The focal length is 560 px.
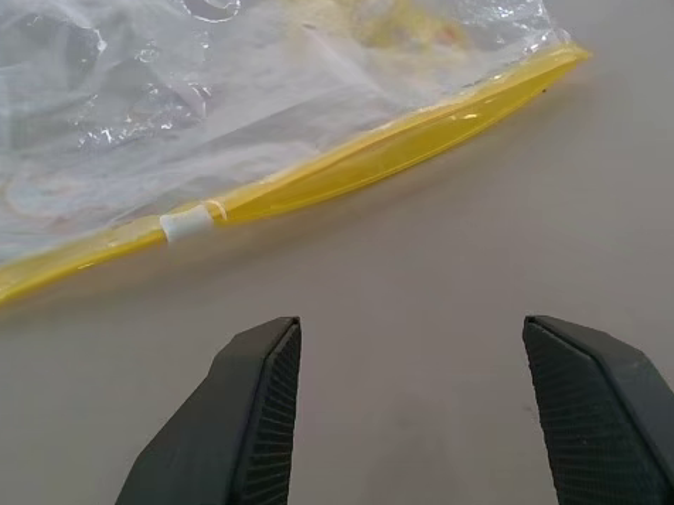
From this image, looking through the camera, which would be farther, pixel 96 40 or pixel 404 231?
pixel 96 40

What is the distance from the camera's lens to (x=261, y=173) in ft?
0.551

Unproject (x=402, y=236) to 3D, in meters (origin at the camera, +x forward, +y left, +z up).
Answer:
(0.157, -0.018, 0.004)

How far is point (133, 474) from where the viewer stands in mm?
63

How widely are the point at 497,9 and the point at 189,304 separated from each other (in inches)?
7.33

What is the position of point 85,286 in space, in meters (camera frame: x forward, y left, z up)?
(0.141, 0.061, -0.009)

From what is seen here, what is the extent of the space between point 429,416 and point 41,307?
0.095 m

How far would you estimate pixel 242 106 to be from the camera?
0.186 metres

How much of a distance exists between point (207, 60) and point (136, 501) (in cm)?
17.0

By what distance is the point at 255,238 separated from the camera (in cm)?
15.3

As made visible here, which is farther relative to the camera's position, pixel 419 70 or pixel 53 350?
pixel 419 70

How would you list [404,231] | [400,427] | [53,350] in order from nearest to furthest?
[400,427], [53,350], [404,231]

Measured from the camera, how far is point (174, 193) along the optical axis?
0.531ft

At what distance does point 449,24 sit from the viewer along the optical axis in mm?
231

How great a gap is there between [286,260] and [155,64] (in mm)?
94

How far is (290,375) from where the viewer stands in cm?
9.2

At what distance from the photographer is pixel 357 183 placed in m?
0.170

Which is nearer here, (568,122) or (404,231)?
(404,231)

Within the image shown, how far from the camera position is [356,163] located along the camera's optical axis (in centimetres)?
17.0

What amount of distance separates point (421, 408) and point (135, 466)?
61 millimetres

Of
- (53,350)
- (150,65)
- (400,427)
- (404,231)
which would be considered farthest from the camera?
(150,65)

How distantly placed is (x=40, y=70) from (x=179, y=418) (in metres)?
0.163

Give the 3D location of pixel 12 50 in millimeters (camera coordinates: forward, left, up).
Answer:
(195, 106, 66)
